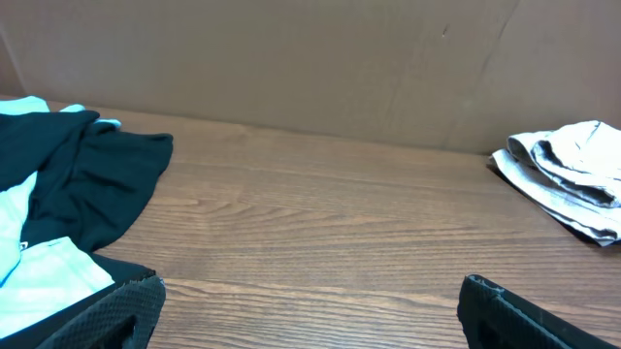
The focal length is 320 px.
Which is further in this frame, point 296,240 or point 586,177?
point 586,177

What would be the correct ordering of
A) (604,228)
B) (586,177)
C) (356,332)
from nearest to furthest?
(356,332), (604,228), (586,177)

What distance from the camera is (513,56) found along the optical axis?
21.49 inches

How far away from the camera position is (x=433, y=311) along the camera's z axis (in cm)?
30.0

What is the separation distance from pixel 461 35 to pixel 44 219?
611 mm

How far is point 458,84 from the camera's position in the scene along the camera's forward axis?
57.2 centimetres

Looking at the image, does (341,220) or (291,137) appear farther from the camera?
(291,137)

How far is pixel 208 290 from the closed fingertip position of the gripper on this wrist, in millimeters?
217

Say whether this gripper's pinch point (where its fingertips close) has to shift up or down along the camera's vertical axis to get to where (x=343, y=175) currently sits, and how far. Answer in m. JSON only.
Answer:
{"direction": "up", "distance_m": 0.033}

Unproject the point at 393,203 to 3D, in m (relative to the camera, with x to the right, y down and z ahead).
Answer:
(0.117, 0.039, 0.451)

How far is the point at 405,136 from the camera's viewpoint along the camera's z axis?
0.631m

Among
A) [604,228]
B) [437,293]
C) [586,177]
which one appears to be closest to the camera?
[437,293]

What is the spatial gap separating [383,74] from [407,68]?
41 millimetres

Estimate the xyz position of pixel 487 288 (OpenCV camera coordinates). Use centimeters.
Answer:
(4.6, 3.0, 8.2)

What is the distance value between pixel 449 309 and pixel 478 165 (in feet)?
1.310

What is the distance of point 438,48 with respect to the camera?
1.744ft

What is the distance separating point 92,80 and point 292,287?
0.514m

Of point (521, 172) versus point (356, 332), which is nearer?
point (356, 332)

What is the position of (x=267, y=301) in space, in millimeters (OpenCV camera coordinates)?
(-39, 113, 280)

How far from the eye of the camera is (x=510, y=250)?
15.73 inches

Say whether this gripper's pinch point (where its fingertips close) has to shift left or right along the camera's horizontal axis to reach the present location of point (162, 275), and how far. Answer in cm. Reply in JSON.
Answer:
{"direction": "left", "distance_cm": 13.5}

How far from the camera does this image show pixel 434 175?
0.545m

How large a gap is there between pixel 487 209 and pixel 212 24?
516 millimetres

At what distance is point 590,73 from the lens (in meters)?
0.573

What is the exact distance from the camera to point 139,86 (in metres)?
0.551

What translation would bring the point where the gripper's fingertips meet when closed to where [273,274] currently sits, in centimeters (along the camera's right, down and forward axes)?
(-3.6, 6.3, 21.1)

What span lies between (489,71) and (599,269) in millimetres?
350
